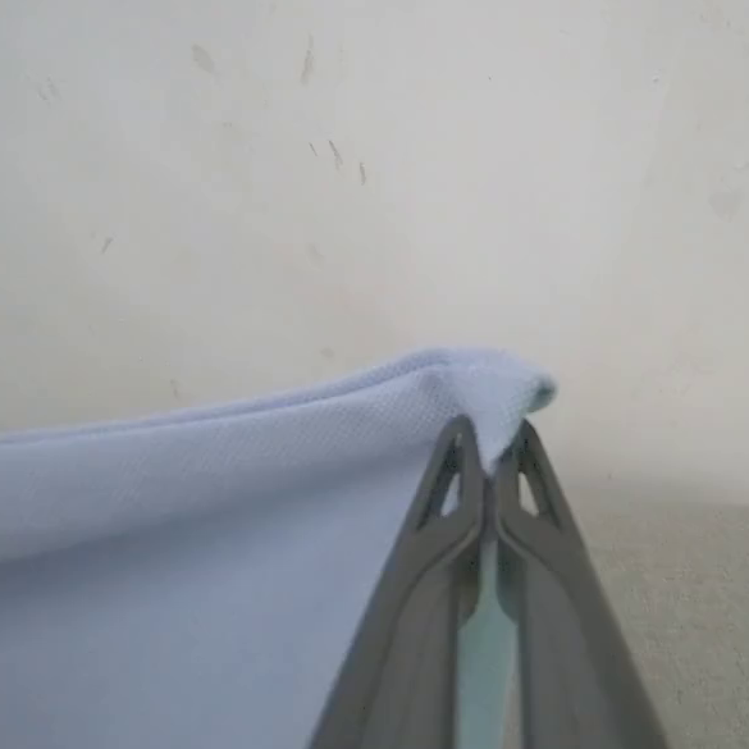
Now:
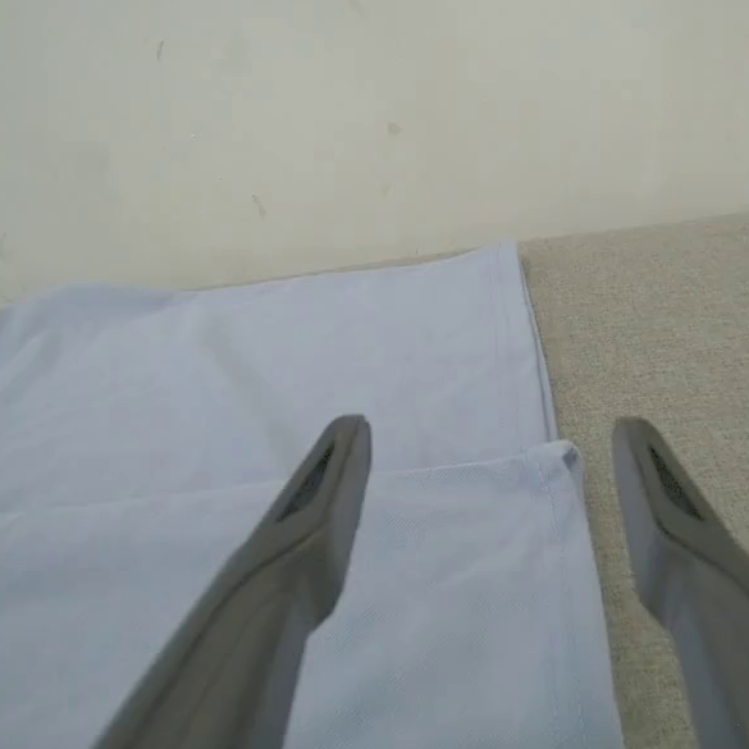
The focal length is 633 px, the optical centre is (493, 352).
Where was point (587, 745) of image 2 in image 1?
out of view
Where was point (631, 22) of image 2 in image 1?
[573, 309]
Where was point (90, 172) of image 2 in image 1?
[3, 321]
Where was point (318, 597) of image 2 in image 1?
on the gripper
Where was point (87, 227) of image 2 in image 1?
out of view
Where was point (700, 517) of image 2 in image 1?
on the gripper
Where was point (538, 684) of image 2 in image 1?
out of view
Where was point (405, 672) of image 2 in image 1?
out of view
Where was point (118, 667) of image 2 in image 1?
out of view
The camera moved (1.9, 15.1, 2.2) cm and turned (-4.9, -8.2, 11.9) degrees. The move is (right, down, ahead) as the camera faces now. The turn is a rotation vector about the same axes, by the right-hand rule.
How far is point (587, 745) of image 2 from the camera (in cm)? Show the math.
Match in image 1: out of view, so can't triangulate
Estimated depth ≈ 16.6 cm
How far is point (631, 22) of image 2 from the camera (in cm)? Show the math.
Match in image 1: (573, 309)
Lens distortion: small
Without the rotation = (573, 309) rotated by (4.9, 8.2, -11.9) degrees = (651, 227)
Disparity in y = 227 − 22 = 205 px
Pixels from centre = 227 − 352 = -125 px
Depth = (focal length × move down − pixels from centre × move ahead) / disparity = (633 × 15.1 − (-125) × 2.2) / 205 = (9558.3 − (-275)) / 205 = 9833.3 / 205 = 48.0 cm
